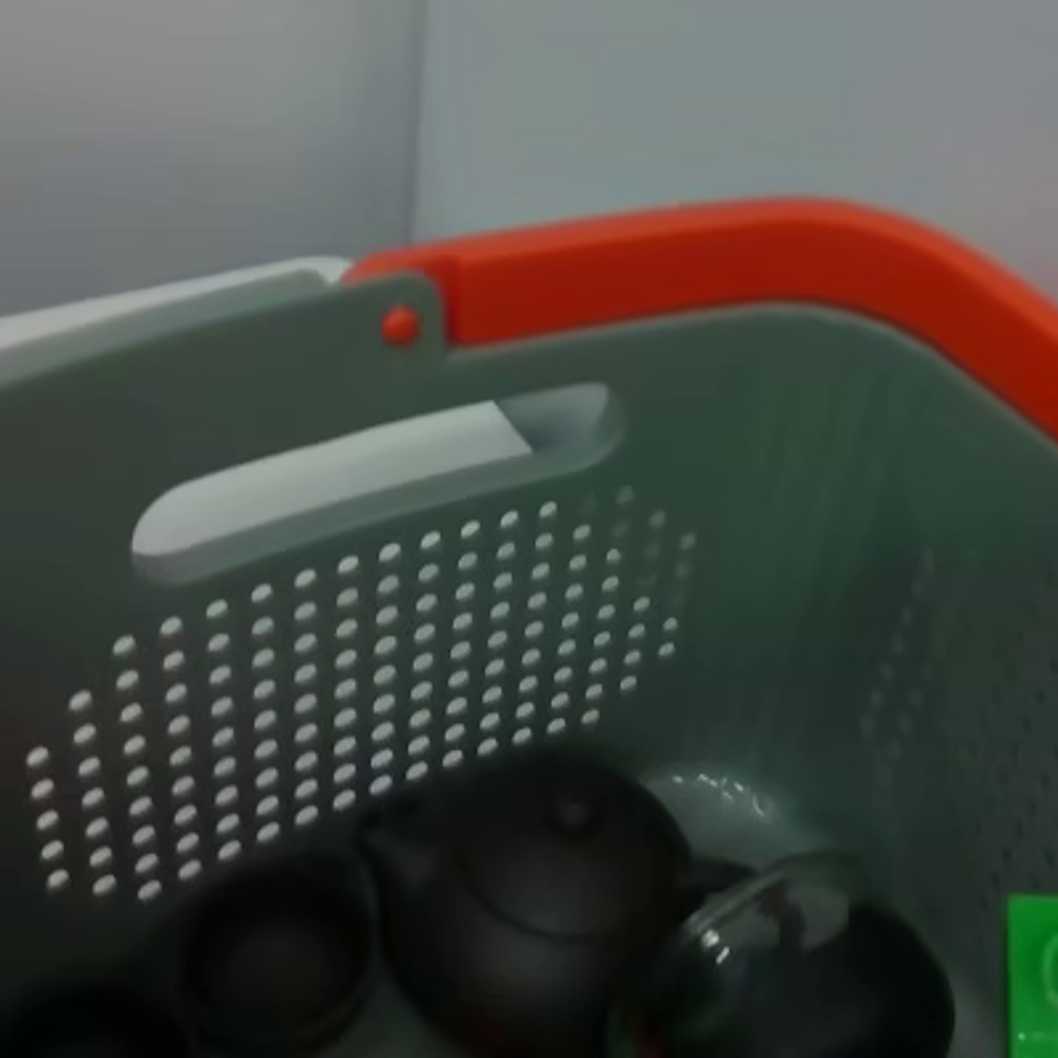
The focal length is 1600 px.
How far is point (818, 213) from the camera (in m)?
0.373
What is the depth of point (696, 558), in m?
0.423
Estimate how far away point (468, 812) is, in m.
0.398
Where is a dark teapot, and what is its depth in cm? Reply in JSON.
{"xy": [529, 884], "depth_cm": 38.2}
